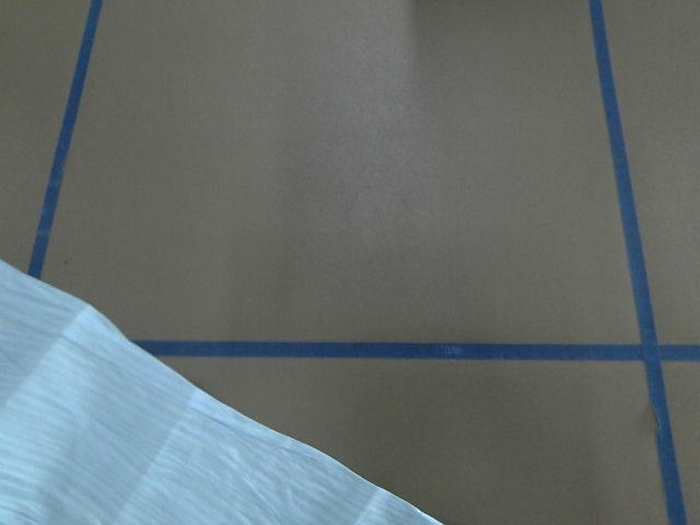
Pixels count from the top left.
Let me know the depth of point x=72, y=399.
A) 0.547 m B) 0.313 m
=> B)
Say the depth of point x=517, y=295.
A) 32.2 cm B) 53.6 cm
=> A)
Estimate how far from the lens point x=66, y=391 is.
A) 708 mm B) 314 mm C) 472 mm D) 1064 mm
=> B)
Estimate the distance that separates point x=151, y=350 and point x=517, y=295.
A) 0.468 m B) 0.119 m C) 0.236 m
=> C)
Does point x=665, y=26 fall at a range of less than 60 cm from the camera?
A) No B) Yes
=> B)
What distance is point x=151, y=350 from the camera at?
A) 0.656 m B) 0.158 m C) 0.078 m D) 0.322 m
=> D)
